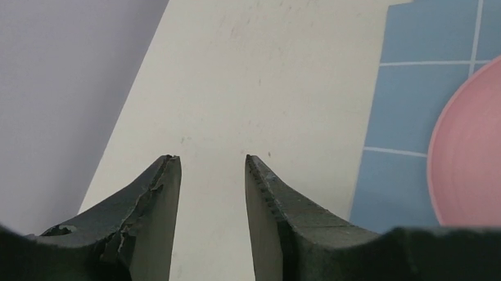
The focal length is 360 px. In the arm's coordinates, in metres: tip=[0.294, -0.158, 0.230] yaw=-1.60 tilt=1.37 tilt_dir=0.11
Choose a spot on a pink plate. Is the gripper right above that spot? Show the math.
Pink plate: at (492, 147)
Going straight down, the gripper lands at: (351, 229)
Error right in the picture: about 0.113 m
Error up in the picture: about 0.046 m
Picture right, in the arm's axes = (cos(yaw), sin(yaw)) = (cos(-1.60), sin(-1.60)) = (-0.029, -1.000)
Picture up, in the arm's axes = (-sin(yaw), cos(yaw)) = (1.000, -0.029)
Move = error right * picture right + error up * picture up = 0.113 * (-0.029, -1.000) + 0.046 * (1.000, -0.029) = (0.043, -0.114) m
New position = tip + move = (0.294, -0.158) + (0.043, -0.114) = (0.337, -0.272) m
Distance to move = sqrt(0.043^2 + (-0.114)^2) = 0.122 m
Lined up (within 0.02 m)? 0.122 >= 0.02, so no
